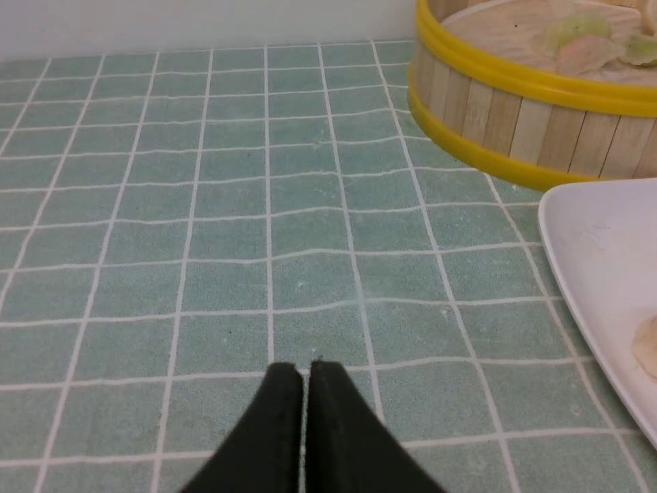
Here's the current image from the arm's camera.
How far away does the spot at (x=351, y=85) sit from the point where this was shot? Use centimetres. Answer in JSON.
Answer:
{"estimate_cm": 50.4}
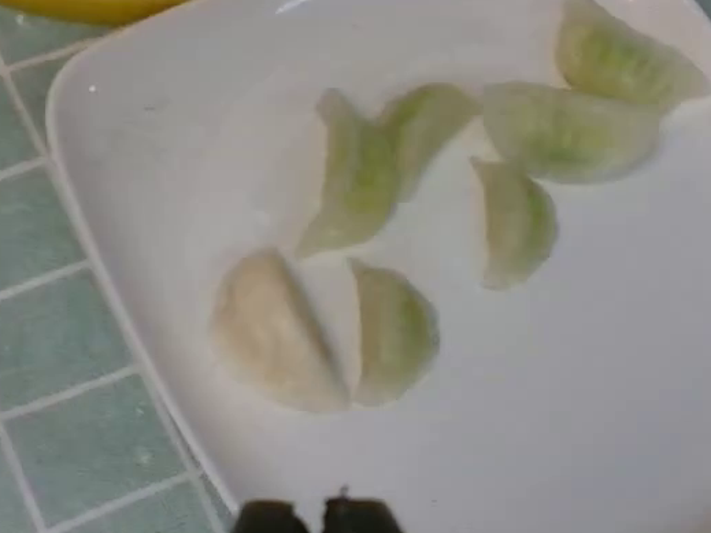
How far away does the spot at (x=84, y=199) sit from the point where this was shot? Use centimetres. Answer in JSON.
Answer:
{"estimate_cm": 38.4}
